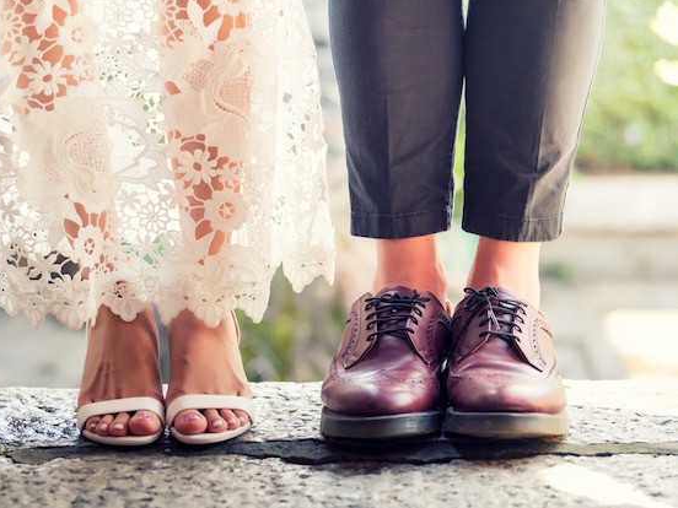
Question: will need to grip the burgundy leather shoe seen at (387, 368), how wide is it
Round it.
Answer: 0.1 m.

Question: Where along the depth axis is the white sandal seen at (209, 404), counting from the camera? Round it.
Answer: 1.2 m.

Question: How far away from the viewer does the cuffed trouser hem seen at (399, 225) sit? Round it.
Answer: 1.3 m.

